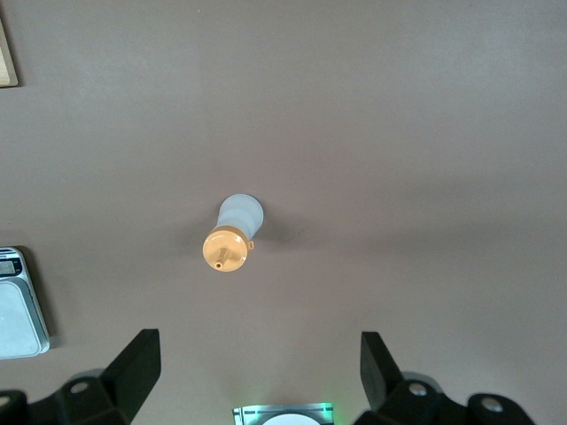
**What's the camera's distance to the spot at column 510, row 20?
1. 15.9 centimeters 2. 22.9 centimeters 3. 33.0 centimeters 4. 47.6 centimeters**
4

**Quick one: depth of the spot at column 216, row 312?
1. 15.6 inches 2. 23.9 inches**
2

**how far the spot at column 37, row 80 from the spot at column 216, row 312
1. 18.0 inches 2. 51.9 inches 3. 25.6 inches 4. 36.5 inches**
1

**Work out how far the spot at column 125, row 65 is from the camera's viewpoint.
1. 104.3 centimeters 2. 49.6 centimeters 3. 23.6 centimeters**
2

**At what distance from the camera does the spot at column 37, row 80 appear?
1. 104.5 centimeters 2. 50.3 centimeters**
2

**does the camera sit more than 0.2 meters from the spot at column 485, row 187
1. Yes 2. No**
1

